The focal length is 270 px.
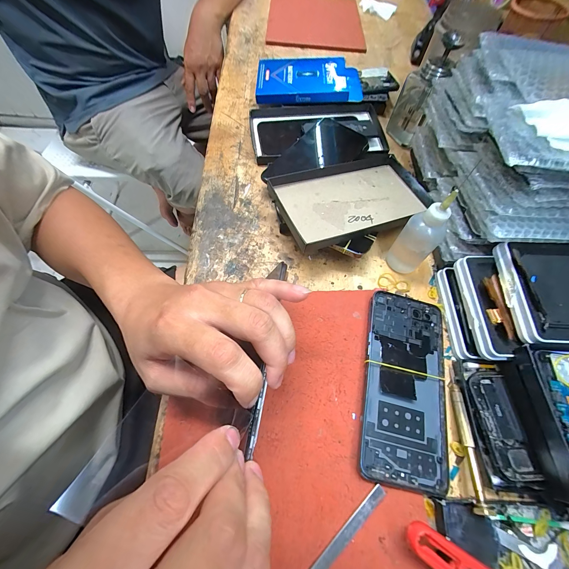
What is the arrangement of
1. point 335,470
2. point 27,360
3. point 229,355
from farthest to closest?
point 27,360 → point 335,470 → point 229,355

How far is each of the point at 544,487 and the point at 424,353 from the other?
0.117 meters

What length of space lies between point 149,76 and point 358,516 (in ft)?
2.958

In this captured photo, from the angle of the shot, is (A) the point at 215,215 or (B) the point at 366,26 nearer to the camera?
(A) the point at 215,215

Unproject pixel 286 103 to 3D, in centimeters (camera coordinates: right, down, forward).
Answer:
(0.4, -27.4, 39.9)

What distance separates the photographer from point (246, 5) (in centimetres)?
57.5

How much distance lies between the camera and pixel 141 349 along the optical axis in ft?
0.588

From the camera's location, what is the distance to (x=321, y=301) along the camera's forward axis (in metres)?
0.277

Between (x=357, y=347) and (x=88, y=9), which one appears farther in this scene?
(x=88, y=9)

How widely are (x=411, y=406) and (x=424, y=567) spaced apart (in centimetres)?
10.4

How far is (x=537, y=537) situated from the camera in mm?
195

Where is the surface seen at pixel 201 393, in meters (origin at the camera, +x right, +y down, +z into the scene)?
(-0.055, 0.074, 0.179)

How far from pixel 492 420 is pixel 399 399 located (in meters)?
0.075

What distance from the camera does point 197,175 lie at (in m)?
0.687

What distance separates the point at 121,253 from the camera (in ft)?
0.867

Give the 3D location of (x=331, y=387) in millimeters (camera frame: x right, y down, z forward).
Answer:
(43, 94, 240)

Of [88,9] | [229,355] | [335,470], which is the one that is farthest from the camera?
[88,9]

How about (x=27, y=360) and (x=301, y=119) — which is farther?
(x=301, y=119)

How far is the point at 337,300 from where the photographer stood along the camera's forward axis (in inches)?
10.98

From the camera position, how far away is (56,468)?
0.249 meters

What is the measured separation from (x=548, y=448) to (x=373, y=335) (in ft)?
0.492

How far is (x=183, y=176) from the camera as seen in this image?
670 mm

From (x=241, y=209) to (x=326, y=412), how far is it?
246 millimetres
